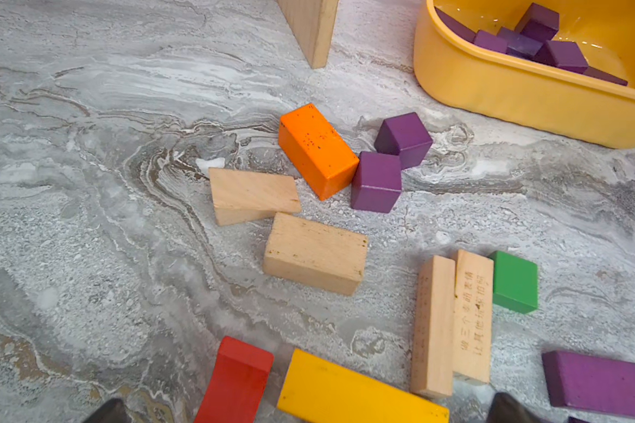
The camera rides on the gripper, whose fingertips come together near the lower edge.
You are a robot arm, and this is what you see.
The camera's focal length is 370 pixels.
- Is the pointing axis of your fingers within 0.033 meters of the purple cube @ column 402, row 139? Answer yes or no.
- no
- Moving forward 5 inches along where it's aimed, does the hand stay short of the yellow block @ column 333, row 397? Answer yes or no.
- no
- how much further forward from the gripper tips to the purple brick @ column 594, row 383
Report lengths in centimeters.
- ~9 centimeters
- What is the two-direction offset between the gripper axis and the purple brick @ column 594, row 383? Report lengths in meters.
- right 0.17 meters; down 0.10 meters
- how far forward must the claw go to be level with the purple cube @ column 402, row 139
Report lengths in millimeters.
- ~197 millimeters
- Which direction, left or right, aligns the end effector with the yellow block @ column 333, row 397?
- right
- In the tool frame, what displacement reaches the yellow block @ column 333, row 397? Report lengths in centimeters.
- right 1 centimeter; down 9 centimeters; forward 7 centimeters
